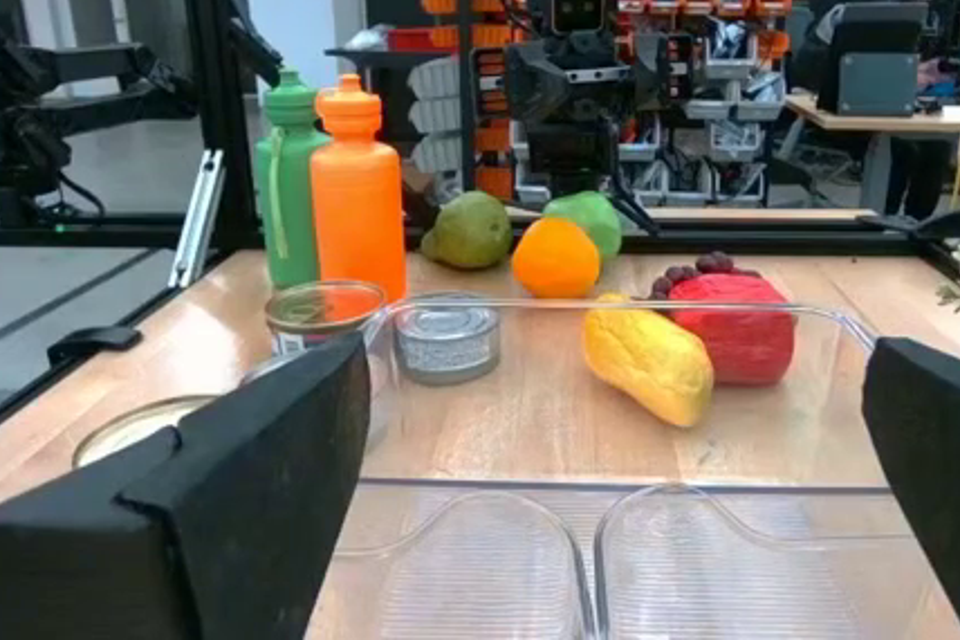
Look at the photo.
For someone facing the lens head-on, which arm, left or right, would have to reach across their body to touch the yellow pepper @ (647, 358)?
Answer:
Right.
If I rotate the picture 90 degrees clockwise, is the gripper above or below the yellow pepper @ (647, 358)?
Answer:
Above.
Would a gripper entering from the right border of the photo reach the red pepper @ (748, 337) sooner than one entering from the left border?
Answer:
Yes.
